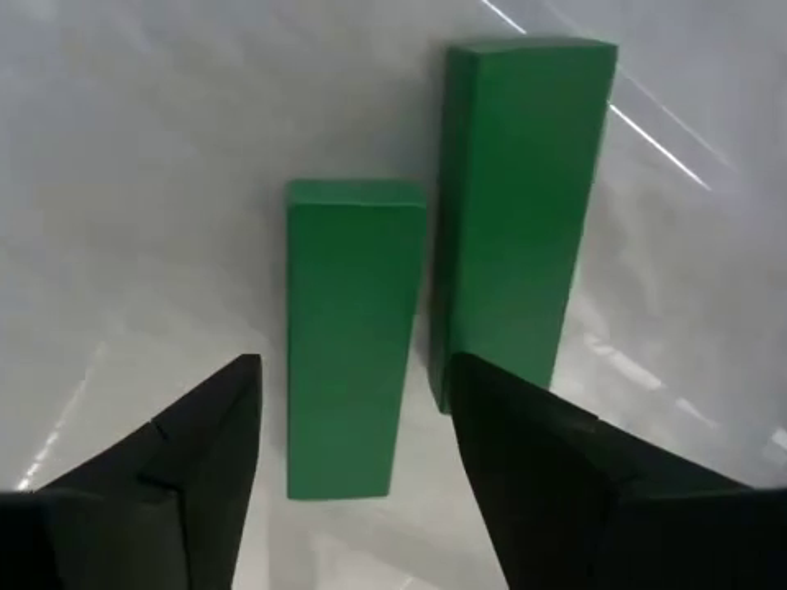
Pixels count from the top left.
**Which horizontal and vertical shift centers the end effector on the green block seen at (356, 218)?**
Left by 0.1 inches, up by 1.3 inches.

